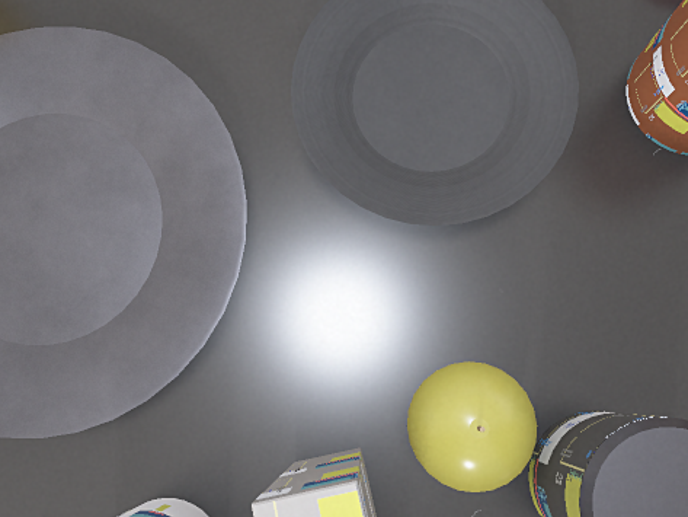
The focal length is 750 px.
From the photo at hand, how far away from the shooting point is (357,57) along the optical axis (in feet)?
1.53

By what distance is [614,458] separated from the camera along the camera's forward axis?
0.32 m

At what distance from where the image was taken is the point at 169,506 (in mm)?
399

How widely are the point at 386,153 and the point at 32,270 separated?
0.23 metres

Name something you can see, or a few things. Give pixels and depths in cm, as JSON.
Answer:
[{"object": "plate", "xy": [42, 232], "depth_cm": 45.4}, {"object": "can", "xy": [650, 501], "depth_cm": 31.7}]

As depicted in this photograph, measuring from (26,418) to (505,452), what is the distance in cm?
26.7

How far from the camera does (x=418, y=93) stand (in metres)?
0.46

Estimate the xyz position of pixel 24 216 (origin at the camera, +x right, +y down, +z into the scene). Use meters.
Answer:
(-0.198, -0.026, 0.456)

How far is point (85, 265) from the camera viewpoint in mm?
450

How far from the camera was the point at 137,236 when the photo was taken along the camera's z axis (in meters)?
0.45

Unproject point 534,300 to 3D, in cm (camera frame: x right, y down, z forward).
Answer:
(11.0, 2.4, 44.2)

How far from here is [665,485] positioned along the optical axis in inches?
12.50

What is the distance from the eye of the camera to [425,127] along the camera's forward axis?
0.46m
